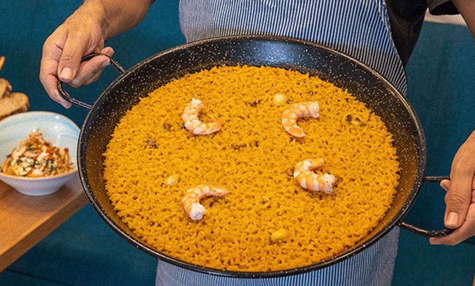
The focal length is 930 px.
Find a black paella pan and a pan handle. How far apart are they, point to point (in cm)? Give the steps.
Black paella pan: at (271, 58), depth ≈ 139.6 cm
Pan handle: at (83, 59), depth ≈ 139.3 cm
Offset across the image ≈ 28.2 cm
Depth offset = 139.6 − 139.3 = 0.3 cm
Distance = √(offset across the image² + depth offset²) = √(28.2² + 0.3²) = 28.2 cm
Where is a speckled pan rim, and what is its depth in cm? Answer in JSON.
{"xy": [271, 273], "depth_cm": 107.8}
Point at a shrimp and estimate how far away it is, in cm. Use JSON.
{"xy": [195, 198], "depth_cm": 117.4}
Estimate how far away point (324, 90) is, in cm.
135.8
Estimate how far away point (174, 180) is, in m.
1.223
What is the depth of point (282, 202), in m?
1.195
